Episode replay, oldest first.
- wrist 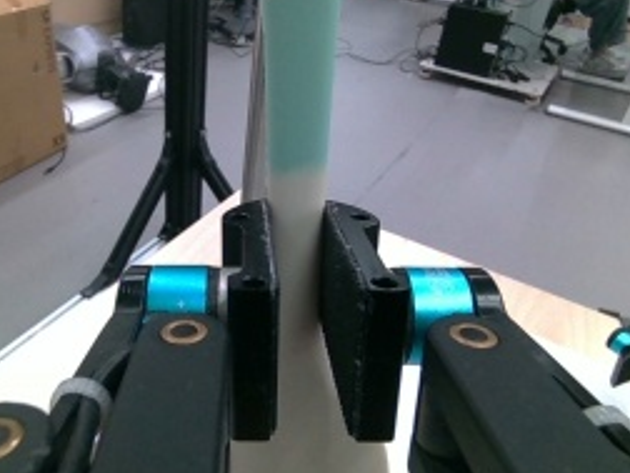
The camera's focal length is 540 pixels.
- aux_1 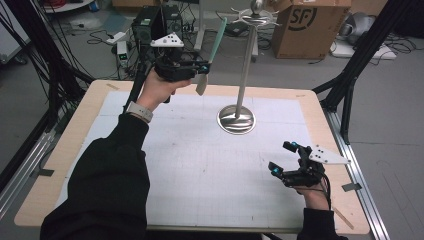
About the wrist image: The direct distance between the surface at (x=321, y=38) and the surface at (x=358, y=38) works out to 3.93 m.
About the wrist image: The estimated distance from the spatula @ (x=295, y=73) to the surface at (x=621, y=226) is 2.30 m.
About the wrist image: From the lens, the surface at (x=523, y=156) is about 2.51 m away.
